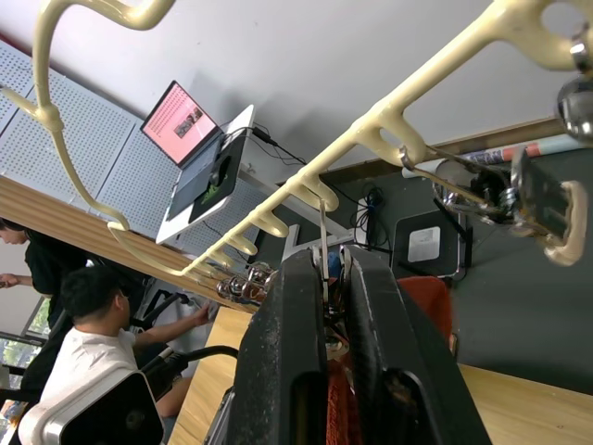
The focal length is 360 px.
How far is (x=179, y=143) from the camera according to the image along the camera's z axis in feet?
4.464

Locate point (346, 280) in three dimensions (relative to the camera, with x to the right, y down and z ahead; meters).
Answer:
(0.013, 0.015, 0.090)

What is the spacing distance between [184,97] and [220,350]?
1.142 meters

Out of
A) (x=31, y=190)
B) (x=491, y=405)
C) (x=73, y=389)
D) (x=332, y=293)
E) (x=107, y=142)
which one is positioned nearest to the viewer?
(x=332, y=293)

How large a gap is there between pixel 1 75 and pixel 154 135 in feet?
1.915

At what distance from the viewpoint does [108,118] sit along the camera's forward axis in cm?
154.4

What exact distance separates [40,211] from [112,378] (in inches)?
15.38

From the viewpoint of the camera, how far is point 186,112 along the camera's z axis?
1246 mm

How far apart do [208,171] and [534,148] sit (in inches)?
38.05

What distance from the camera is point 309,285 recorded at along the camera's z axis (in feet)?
0.247

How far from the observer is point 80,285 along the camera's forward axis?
39.26 inches

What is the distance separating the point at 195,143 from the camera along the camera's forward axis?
1325 millimetres

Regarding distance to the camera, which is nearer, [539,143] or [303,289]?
[303,289]

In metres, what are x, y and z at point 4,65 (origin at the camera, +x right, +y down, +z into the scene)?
(-1.080, -0.570, 1.318)

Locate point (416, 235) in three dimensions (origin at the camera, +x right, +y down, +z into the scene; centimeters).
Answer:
(37.3, 5.1, 111.8)

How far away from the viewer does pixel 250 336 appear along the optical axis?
0.069 metres

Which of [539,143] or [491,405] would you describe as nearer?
[491,405]

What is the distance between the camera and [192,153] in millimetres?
1369

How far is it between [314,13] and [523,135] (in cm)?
67.0

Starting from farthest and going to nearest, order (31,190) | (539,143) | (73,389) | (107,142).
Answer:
1. (107,142)
2. (539,143)
3. (31,190)
4. (73,389)

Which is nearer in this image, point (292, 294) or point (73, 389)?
point (292, 294)

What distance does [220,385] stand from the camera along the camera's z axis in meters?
0.582

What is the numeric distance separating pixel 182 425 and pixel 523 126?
1.096 m
